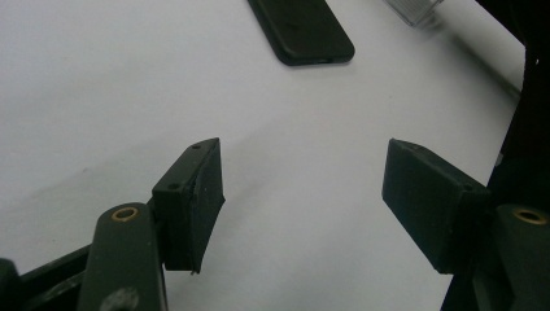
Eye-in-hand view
* **depth to the point at column 275, row 217:** 15.7 centimetres
* **the point at column 365, row 79 depth (from camera):** 24.6 centimetres
* **farther item, the point at column 190, row 179 vs the point at column 11, row 165:** The point at column 11, row 165
* **the point at column 396, row 46 ↔ the point at column 166, row 232 distance:** 30.2 centimetres
* **the point at column 396, row 46 camera range:** 29.3 centimetres
* **3D distance between the point at column 11, row 165 and the point at column 262, row 230:** 11.7 centimetres
